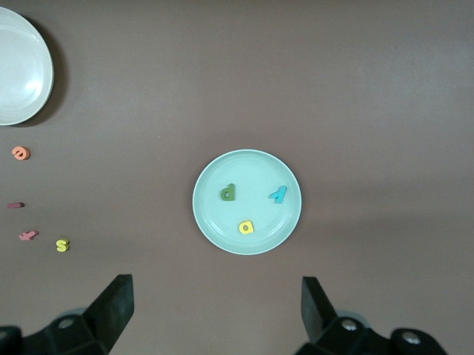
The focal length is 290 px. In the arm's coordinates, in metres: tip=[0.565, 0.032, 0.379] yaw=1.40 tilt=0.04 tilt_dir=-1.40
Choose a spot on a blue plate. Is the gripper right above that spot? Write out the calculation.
Blue plate: at (247, 191)
Spot straight below the gripper: (238, 184)
Offset right in the image ≈ 0.016 m
Offset up in the image ≈ -0.015 m
Image right, in the arm's axes = (cos(yaw), sin(yaw)) = (cos(1.40), sin(1.40)) = (0.170, 0.985)
Image up, in the arm's axes = (-sin(yaw), cos(yaw)) = (-0.985, 0.170)
Move = offset right * image right + offset up * image up = 0.016 * (0.170, 0.985) + (-0.015) * (-0.985, 0.170) = (0.017, 0.013) m
Goal = tip + move = (0.565, 0.032) + (0.017, 0.013) = (0.582, 0.045) m
Distance to move = sqrt(0.017^2 + 0.013^2) = 0.021 m
Lined up (within 0.02 m)? 0.021 >= 0.02, so no
